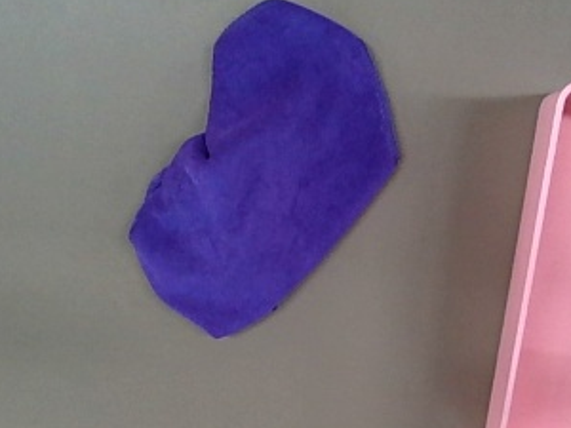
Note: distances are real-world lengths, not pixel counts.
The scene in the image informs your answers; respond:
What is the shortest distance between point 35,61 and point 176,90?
10.1cm

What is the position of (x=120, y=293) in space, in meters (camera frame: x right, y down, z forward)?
(-0.127, 0.064, 0.595)

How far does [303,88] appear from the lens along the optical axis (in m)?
0.540

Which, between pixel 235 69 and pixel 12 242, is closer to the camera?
pixel 235 69

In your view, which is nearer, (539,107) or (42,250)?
(539,107)

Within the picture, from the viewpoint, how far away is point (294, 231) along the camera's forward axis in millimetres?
558

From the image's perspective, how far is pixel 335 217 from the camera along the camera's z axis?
1.822 ft

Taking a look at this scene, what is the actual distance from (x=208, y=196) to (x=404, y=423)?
0.238m

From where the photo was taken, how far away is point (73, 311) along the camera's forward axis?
1.979 feet

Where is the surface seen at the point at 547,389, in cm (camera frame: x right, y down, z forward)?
(21.0, 14.0, 55.9)

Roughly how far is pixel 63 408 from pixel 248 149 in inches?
10.60

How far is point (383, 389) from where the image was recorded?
1.900ft

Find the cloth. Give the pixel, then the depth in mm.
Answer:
(269,168), 549 mm

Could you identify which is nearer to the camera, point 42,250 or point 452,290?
point 452,290

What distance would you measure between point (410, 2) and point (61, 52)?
0.249m

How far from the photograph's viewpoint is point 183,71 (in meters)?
0.557

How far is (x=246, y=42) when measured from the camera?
0.540m

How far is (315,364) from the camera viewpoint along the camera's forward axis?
1.915ft
